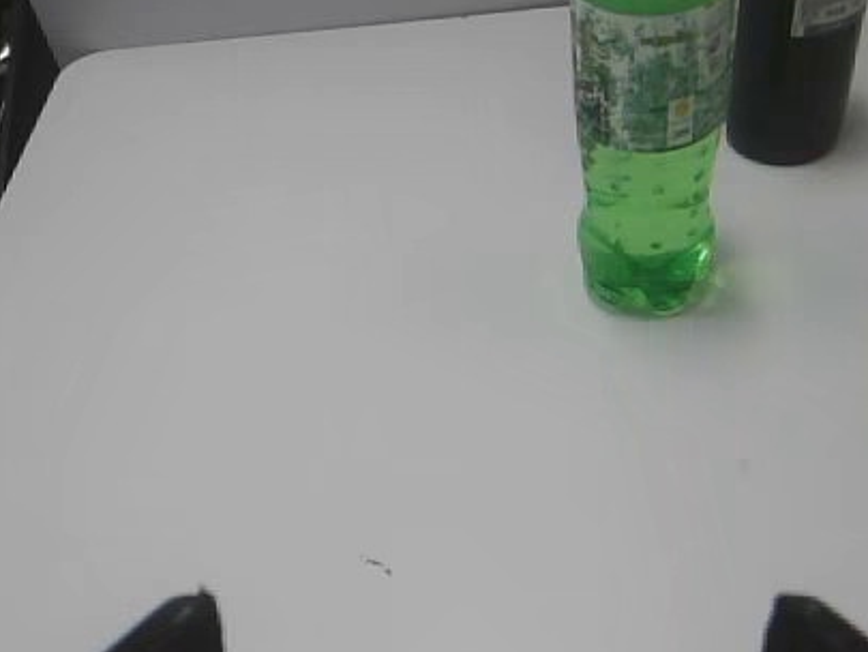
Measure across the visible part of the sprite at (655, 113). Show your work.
True span ≈ 5.9 cm
Edges: (577, 113), (725, 113)
Span in the image = 725 - 577 = 148 px
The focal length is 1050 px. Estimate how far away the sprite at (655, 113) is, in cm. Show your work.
Depth = focal length × true span / span in the image = 1050 × 5.9 / 148 = 41.9 cm
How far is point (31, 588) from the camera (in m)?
0.413
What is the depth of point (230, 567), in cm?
41.4
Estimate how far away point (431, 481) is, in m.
0.436
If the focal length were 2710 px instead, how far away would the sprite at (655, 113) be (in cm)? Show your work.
Depth = focal length × true span / span in the image = 2710 × 5.9 / 148 = 108.0 cm
